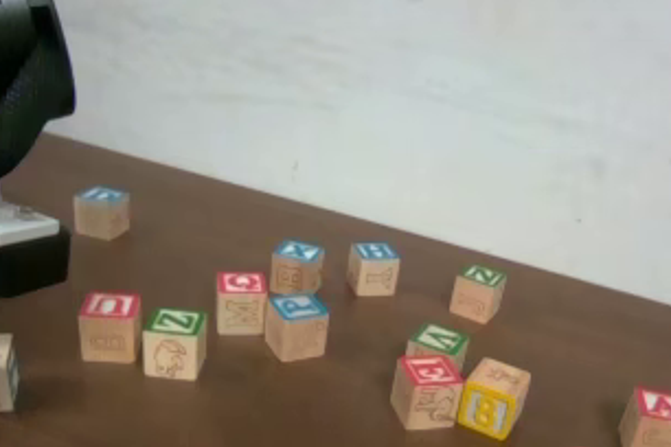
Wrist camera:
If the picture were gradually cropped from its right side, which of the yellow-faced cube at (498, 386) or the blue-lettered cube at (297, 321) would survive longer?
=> the blue-lettered cube
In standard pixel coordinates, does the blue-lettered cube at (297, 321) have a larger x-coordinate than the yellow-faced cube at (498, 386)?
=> no
